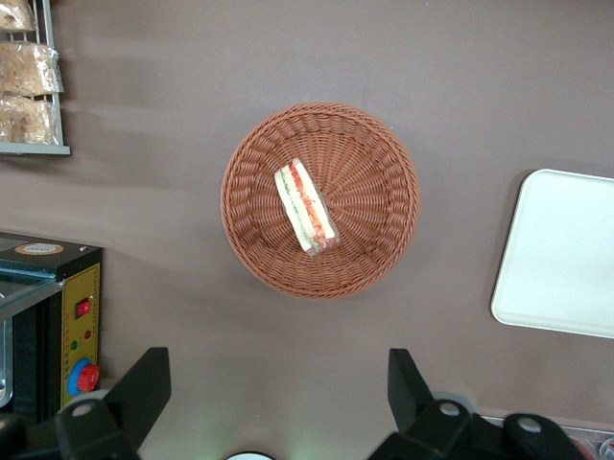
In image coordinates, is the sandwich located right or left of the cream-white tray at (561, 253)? left
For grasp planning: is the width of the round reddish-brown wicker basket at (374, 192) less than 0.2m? no
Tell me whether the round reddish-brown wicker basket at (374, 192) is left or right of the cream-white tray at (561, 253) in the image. left
